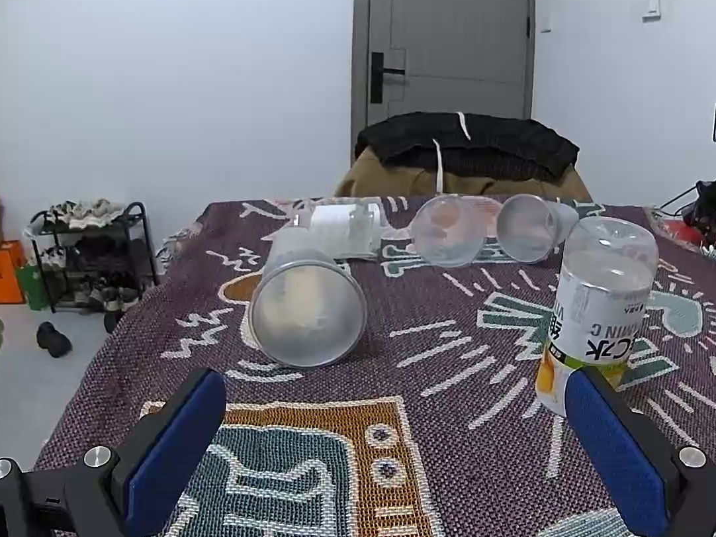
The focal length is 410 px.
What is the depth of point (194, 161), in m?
1.705
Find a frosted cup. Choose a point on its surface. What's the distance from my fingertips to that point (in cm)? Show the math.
Where the fingertips would meet: at (391, 355), depth ~ 13.1 cm
Frosted cup: at (306, 308), depth ~ 29.4 cm
Ahead = object depth - fingertip depth = 29.4 - 13.1 = 16.3 cm
Right of the fingertips ~ -6.3 cm
Down from the fingertips ~ 0.9 cm
Distance = sqrt(ahead**2 + right**2 + down**2) = sqrt(16.3**2 + (-6.3)**2 + 0.9**2) = 17.5 cm
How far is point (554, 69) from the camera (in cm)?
163.9
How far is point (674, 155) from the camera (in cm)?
101.6
